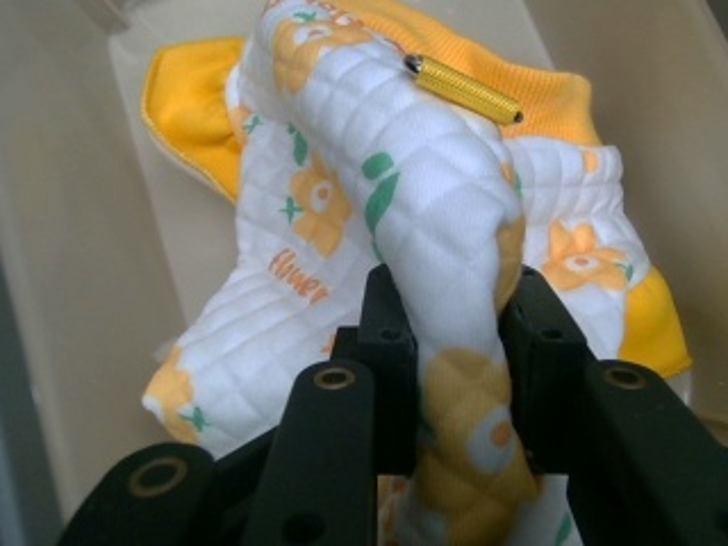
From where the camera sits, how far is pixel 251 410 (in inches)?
4.21

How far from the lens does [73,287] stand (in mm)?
143

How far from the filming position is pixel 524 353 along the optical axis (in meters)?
0.08

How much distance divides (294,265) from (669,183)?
121 millimetres

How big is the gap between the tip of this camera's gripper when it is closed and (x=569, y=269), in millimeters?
42

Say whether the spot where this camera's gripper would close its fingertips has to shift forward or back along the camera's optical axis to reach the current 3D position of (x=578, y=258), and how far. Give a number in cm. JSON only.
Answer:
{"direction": "forward", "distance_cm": 2.0}

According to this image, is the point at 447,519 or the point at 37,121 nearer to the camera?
the point at 447,519

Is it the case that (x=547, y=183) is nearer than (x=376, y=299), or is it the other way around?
(x=376, y=299)

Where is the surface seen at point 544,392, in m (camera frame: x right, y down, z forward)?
(0.029, 0.019, 0.076)

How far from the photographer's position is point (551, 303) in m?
0.09

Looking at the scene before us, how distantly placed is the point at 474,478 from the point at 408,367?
2.0cm

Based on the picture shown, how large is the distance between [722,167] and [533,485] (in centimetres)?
10.9

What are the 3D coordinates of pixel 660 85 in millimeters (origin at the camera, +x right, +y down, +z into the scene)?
(90, -57, 142)

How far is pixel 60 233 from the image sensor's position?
0.482 ft

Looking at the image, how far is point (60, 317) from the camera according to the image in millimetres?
134

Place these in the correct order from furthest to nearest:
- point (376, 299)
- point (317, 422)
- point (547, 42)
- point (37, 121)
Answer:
point (547, 42) > point (37, 121) > point (376, 299) > point (317, 422)

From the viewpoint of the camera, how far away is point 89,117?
0.609 ft

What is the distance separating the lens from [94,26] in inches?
8.27

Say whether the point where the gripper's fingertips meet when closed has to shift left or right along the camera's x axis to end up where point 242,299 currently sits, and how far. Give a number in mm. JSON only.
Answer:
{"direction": "left", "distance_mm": 51}

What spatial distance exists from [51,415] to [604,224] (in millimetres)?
153

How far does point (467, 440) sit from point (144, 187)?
175mm

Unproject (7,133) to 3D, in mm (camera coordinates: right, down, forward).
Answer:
(-97, -38, 142)

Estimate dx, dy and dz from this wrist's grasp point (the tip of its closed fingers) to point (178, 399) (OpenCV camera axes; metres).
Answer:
(-0.059, 0.021, 0.000)

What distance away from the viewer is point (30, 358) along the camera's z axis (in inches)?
4.74

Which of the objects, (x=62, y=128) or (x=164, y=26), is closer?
(x=62, y=128)

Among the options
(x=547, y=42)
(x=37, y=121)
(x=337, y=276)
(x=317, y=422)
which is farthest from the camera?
(x=547, y=42)

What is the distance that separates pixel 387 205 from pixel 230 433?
6.3 centimetres
